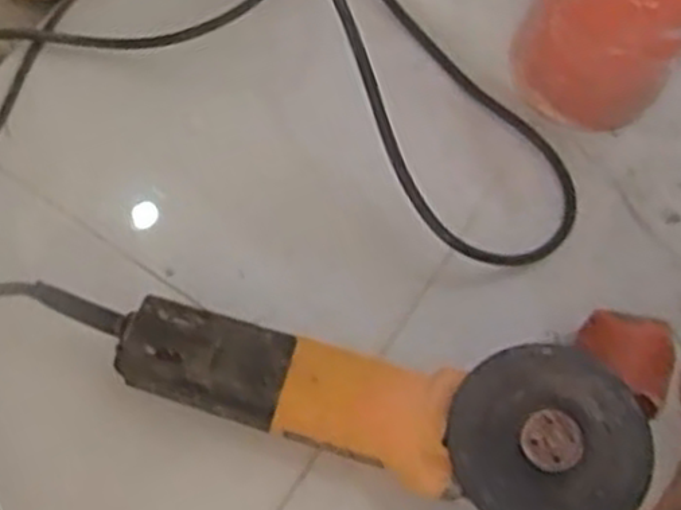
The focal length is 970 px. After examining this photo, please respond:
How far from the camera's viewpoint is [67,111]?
64.1 centimetres

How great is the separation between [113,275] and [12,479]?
5.79 inches

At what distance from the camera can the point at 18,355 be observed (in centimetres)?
56.4

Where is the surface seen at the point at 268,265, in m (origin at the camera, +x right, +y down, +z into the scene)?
(-0.047, 0.007, 0.623)

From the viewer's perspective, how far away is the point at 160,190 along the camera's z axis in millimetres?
638

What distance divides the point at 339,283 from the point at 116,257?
145 mm

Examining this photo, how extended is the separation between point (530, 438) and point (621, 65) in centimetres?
26.8

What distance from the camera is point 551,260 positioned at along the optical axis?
66.0 centimetres

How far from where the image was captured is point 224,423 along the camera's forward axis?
1.892 feet

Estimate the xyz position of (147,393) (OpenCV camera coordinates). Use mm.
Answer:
(-117, 84, 576)

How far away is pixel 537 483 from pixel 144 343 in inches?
8.69

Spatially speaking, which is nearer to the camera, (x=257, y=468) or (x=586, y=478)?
(x=586, y=478)

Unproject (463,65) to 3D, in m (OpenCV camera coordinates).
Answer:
(0.085, -0.134, 0.712)

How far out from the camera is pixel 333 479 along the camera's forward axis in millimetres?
592

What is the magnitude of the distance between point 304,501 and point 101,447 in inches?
4.99

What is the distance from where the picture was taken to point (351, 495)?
1.934 feet

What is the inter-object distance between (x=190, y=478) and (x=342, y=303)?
14.8 centimetres

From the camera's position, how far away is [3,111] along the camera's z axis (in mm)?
630

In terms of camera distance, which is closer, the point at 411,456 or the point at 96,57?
the point at 411,456

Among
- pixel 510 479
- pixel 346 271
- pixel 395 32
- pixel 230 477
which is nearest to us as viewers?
pixel 510 479

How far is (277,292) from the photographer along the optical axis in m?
0.615

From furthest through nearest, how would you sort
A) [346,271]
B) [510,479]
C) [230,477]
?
[346,271]
[230,477]
[510,479]

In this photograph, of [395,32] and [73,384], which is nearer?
[73,384]
